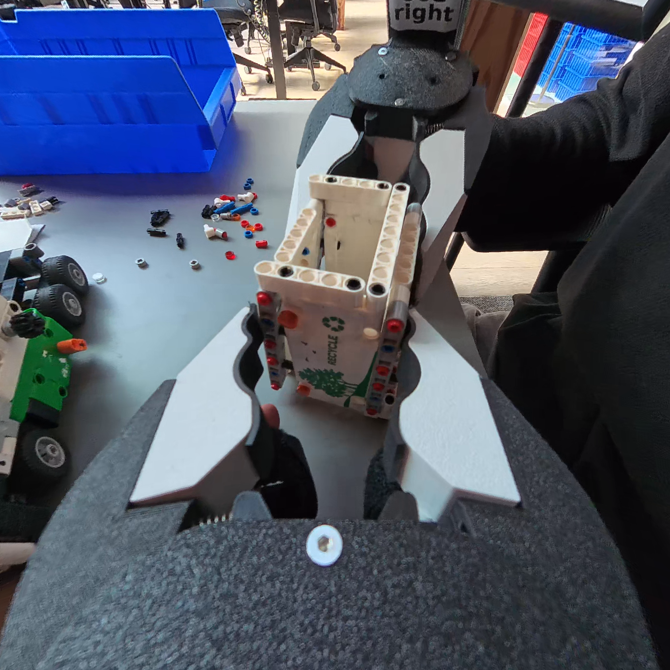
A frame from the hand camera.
Operator: distance from camera to the spot at (623, 387)? Use cm. Use a full sentence.
Robot: The range from the camera to the spot at (623, 387) is 19 cm.
Operator: distance from camera to the spot at (214, 234)? Use cm. Use a full sentence.
Robot: The range from the camera to the spot at (214, 234) is 27 cm.
Operator: distance from camera to the spot at (231, 157)? Use cm. Use a full sentence.
Robot: The range from the camera to the spot at (231, 157) is 37 cm.
Operator: distance from camera to the spot at (591, 11)? Use cm. Use a full sentence.
Robot: The range from the camera to the spot at (591, 11) is 37 cm.
Operator: distance from camera to the spot at (99, 323)? Use cm. Use a full sentence.
Robot: The range from the camera to the spot at (99, 323) is 22 cm.
Operator: distance from camera to the spot at (95, 68)? Use cm. Use a full sentence.
Robot: The range from the camera to the spot at (95, 68) is 26 cm.
Operator: What depth would a depth sensor at the camera report for the spot at (457, 345)? Use cm. Use a full sentence.
Robot: From the viewpoint of this photo, the spot at (457, 345) is 21 cm away.
Operator: Please estimate how far the spot at (231, 157) lies from the spot at (623, 387). Use cm. Use a full sentence.
Robot: Taking depth into account, the spot at (231, 157) and the spot at (623, 387) are 44 cm apart.
